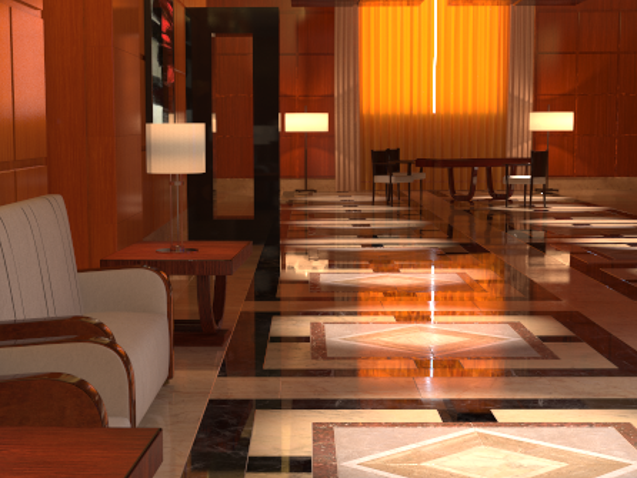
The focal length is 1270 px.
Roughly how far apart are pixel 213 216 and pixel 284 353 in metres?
6.60

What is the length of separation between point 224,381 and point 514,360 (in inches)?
63.9

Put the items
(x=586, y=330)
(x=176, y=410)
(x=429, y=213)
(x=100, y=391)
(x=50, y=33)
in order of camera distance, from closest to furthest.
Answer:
(x=100, y=391) < (x=176, y=410) < (x=586, y=330) < (x=50, y=33) < (x=429, y=213)

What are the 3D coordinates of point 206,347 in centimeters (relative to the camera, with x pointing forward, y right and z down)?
(719, -64, 62)

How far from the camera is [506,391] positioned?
5.99 meters

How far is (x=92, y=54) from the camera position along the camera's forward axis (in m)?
8.53

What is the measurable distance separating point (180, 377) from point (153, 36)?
5.86 meters

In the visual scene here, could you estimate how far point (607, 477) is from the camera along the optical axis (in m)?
4.52

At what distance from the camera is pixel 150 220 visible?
1168cm

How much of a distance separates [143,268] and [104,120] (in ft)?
9.12

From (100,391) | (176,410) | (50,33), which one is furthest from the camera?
(50,33)

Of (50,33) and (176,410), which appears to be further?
(50,33)

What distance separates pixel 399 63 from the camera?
24.8 m

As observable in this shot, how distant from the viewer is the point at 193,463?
4.70 m

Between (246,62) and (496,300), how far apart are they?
53.7 ft

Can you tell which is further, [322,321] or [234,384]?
[322,321]

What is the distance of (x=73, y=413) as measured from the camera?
3.26 meters

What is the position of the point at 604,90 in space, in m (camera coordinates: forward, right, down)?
(24.93, 5.57, -2.88)

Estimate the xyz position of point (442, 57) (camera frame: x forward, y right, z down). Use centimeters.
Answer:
(2483, 240, -352)

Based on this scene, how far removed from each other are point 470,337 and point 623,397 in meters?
1.76

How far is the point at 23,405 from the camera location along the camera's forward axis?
3.26 meters

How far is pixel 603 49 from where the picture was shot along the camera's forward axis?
24.9 meters

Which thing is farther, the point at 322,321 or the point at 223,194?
the point at 223,194
